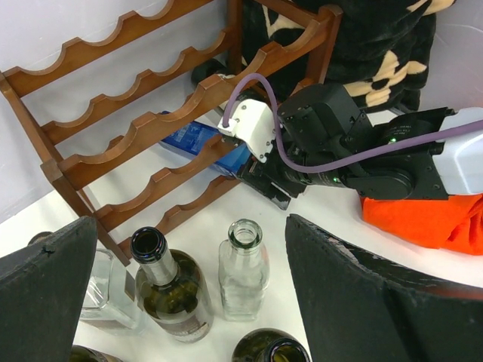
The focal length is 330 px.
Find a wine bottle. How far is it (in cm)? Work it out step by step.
Pixel: (173, 299)
Edge pixels: (137, 292), (203, 276)
Span in pixels = √((203 − 137)² + (292 − 276)²) = 68 px
True span ≈ 6.9 cm
Distance = focal length × true span / span in pixels = 330 × 6.9 / 68 = 33.5 cm
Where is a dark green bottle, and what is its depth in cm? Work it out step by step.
Pixel: (267, 346)
Edge pixels: (237, 345), (301, 345)
Span in pixels = 301 − 237 = 64 px
True span ≈ 5.8 cm
Distance = focal length × true span / span in pixels = 330 × 5.8 / 64 = 29.9 cm
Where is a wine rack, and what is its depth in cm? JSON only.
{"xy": [72, 171], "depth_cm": 34.6}
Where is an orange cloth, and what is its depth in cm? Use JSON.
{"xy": [460, 224], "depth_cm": 48.4}
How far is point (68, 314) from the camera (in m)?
0.114
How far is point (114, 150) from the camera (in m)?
0.376
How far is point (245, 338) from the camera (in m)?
0.305
